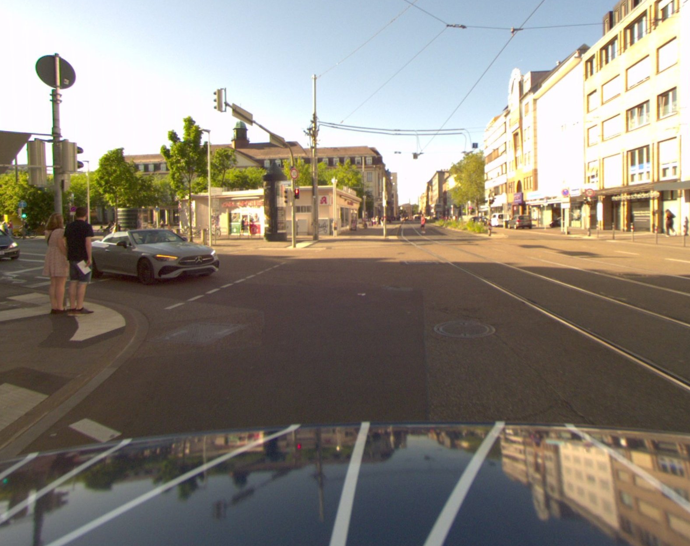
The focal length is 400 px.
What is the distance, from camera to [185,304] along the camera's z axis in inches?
332

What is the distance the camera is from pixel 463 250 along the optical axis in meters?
17.4

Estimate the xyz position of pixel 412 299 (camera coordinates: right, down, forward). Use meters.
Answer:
(1.36, 0.49, 7.93)

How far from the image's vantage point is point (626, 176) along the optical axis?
94.9 feet

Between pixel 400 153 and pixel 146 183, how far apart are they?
1268 inches

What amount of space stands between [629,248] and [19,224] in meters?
58.2

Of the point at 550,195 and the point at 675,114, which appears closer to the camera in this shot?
the point at 675,114

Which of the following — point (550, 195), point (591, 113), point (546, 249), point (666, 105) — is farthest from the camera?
point (550, 195)

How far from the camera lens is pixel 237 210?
3754 centimetres

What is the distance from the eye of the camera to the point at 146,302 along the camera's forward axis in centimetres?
889

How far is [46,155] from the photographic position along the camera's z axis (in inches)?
299

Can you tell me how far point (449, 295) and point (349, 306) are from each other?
2042 mm

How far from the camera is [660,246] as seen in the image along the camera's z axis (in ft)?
60.1

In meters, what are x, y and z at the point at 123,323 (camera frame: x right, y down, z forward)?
(-3.74, 0.81, 7.15)

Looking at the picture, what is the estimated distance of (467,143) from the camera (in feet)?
73.3

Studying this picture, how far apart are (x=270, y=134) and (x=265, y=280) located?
31.5 ft

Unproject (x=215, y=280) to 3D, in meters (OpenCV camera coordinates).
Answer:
(-3.55, 0.16, 11.33)

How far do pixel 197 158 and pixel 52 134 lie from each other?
64.3ft

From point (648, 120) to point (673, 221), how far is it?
28.1ft

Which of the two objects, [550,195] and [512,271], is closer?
[512,271]

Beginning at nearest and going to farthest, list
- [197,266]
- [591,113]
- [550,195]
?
[197,266]
[591,113]
[550,195]

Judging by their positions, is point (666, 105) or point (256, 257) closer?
point (256, 257)

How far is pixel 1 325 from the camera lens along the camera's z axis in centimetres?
714
